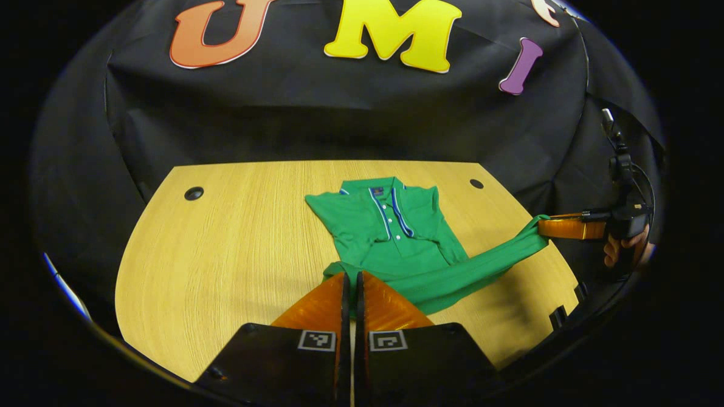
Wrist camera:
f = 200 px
Question: What's the distance to the wooden table at x=225, y=248 from the camera position in cm? Digits only.
Answer: 24.3

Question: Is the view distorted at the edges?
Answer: Yes, it has a curved fisheye look with dark corners.

Question: what depth is the spot at pixel x=352, y=119 at
Give it in cm. Digits only.
Answer: 45.2

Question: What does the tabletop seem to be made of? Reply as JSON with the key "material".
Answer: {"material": "wood"}

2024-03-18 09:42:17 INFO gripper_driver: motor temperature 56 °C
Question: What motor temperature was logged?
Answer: The logged motor temperature was 56 °C.

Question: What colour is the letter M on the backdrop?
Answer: Yellow

Question: Give me the direct distance from the wooden table at x=225, y=248 to the spot at pixel x=270, y=242. Give it in cm. Digits only.
Answer: 7.9

